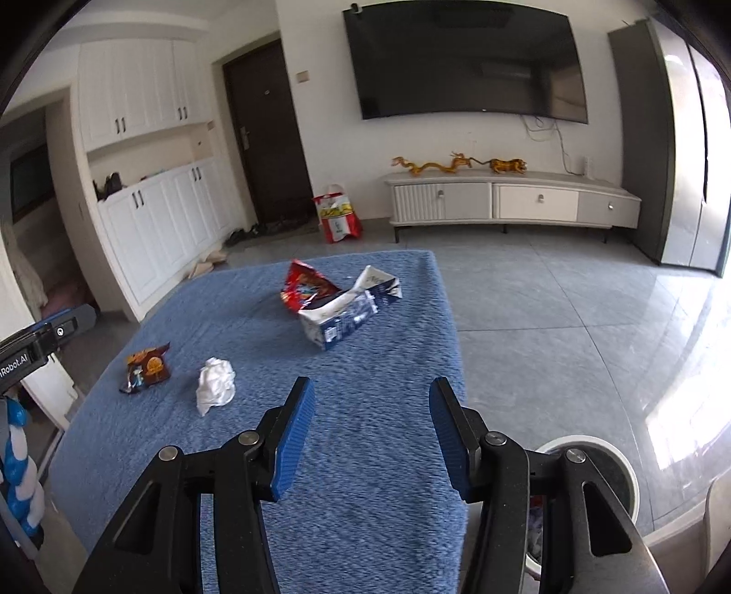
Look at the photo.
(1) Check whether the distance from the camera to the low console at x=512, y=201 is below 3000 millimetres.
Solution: Yes
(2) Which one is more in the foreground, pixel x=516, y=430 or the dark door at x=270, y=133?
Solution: Going with pixel x=516, y=430.
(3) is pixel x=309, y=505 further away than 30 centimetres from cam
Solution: No
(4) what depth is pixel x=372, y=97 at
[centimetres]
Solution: 142.1 centimetres, roughly.
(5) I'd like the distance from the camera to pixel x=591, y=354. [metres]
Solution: 0.770 metres from the camera.
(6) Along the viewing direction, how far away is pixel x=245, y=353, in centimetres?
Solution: Close to 34.7 centimetres.
